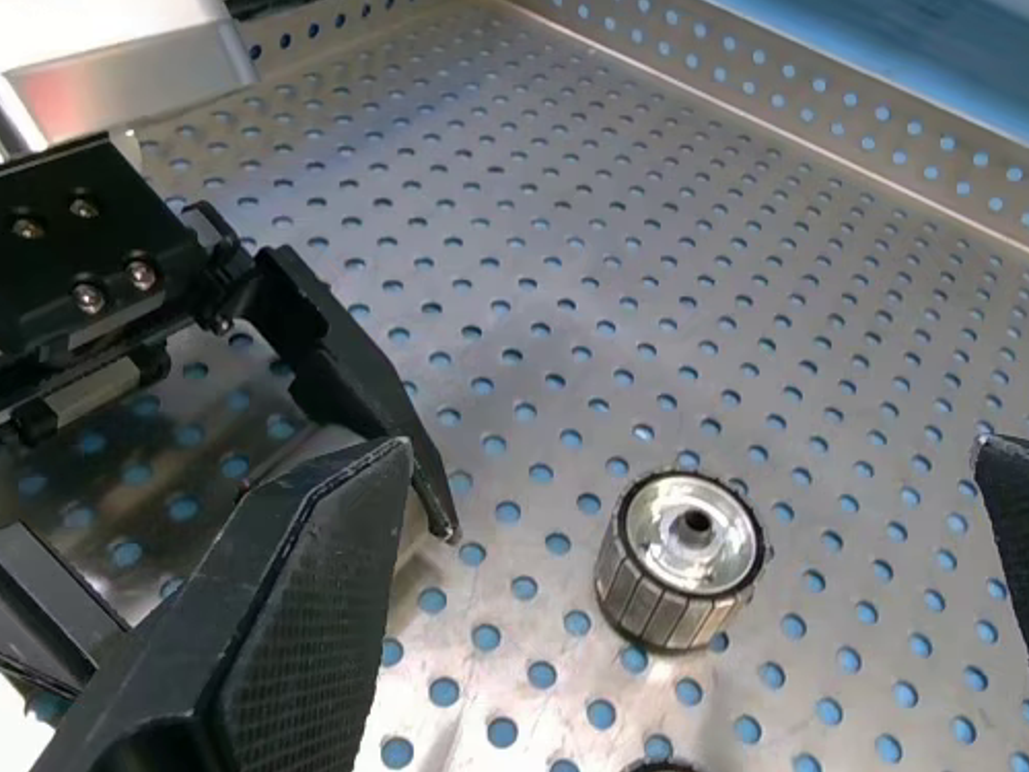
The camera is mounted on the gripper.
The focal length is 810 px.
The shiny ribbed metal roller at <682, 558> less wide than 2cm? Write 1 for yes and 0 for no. 0
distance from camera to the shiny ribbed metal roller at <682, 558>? 0.180m.
